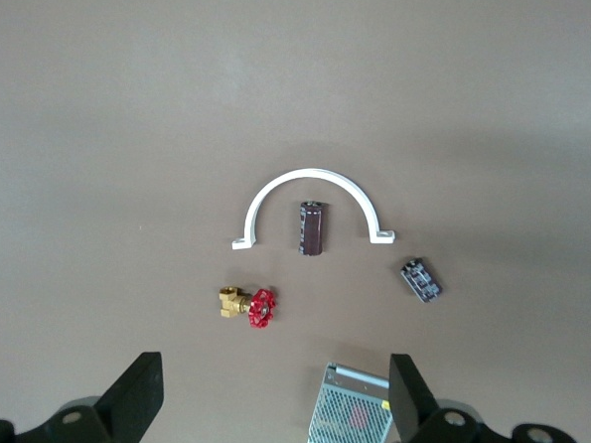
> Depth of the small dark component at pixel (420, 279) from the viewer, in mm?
445 millimeters
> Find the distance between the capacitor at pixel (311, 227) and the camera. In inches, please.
18.1 inches
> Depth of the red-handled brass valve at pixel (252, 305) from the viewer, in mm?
483 millimeters
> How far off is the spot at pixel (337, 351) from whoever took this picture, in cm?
52.4 centimeters
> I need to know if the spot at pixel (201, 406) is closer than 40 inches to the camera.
yes
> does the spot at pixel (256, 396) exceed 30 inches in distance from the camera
no
